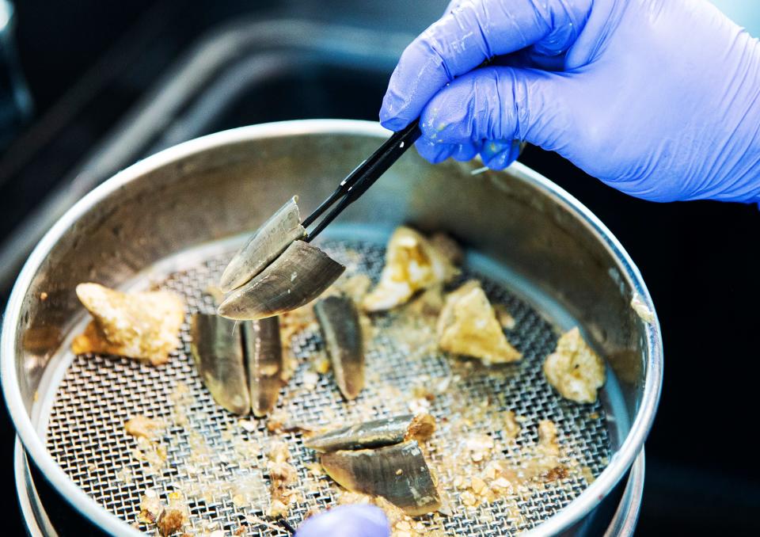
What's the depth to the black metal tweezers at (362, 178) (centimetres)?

34 cm

